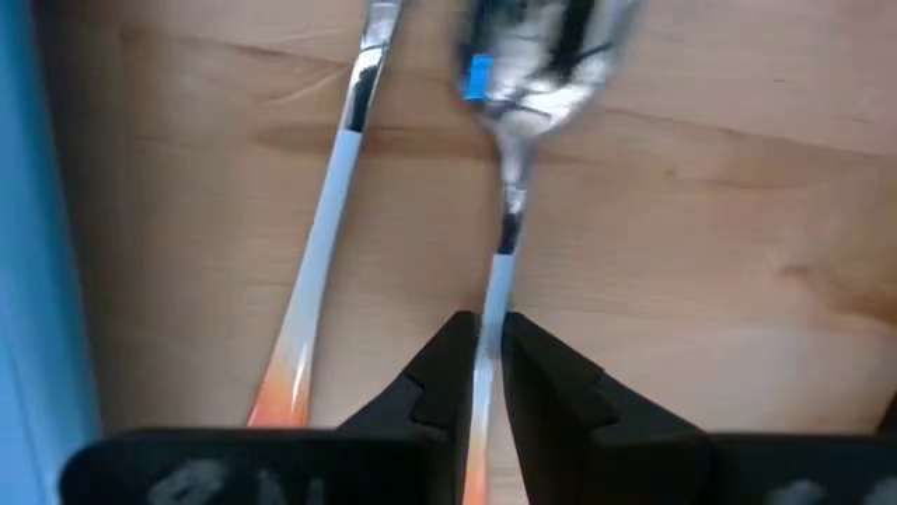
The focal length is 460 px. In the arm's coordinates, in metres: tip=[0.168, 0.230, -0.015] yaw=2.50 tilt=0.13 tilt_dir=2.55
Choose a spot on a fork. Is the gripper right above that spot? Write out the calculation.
Fork: at (334, 195)
Spot straight below the gripper: (487, 321)
Error right in the picture ≈ -0.034 m
Error up in the picture ≈ 0.034 m
Picture right, in the arm's axes = (cos(yaw), sin(yaw)) = (cos(2.50), sin(2.50)) = (-0.801, 0.598)
Picture up, in the arm's axes = (-sin(yaw), cos(yaw)) = (-0.598, -0.801)
Move = error right × picture right + error up × picture up = -0.034 × (-0.801, 0.598) + 0.034 × (-0.598, -0.801) = (0.007, -0.048) m
New position = tip + move = (0.168, 0.230) + (0.007, -0.048) = (0.175, 0.182) m
Length of the move = √(0.007² + (-0.048)²) = 0.049 m
Lined up (within 0.02 m)? 0.049 ≥ 0.02, so no
